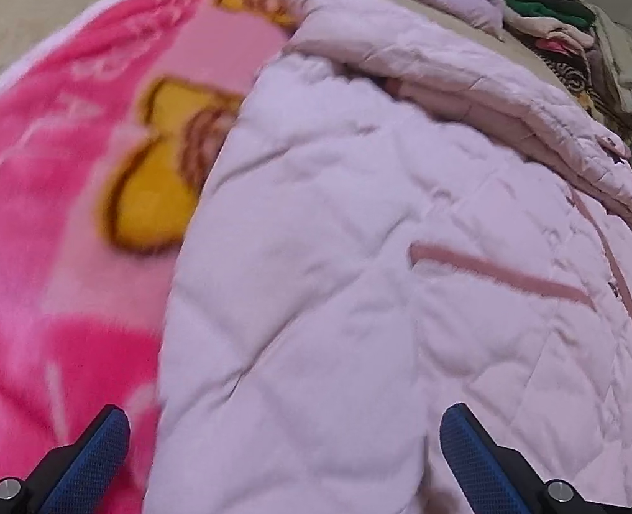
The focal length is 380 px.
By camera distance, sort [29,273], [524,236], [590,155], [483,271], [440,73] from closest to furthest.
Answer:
[29,273] → [483,271] → [524,236] → [440,73] → [590,155]

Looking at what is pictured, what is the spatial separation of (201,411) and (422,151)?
0.188m

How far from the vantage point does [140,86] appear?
0.223m

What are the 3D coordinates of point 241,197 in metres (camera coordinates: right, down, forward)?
(-0.029, -0.024, 0.149)

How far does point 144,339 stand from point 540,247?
0.213 metres

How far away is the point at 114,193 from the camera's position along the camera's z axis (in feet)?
0.532

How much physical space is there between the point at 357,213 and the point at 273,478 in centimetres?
10.8

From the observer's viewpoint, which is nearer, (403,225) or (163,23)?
(403,225)

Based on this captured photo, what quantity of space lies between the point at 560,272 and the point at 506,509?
170 mm

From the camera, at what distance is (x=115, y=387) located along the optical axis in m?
0.112

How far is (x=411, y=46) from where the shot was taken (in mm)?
264

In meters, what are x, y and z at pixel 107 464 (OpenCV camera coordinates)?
(-0.056, 0.055, 0.081)

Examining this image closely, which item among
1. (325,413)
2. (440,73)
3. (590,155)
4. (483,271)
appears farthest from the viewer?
(590,155)

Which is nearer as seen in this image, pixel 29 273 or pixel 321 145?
pixel 29 273

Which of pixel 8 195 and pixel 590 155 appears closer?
pixel 8 195

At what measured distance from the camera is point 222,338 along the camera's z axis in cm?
11.0

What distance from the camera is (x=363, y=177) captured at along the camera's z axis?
177mm

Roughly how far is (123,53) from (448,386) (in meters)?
0.315

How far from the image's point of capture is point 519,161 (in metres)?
0.280

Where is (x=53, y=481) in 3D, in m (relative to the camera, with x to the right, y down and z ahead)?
(-0.058, 0.048, 0.059)

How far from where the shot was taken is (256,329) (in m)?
0.113

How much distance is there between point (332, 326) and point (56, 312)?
0.340 ft

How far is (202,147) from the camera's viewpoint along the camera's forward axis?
20.1 cm
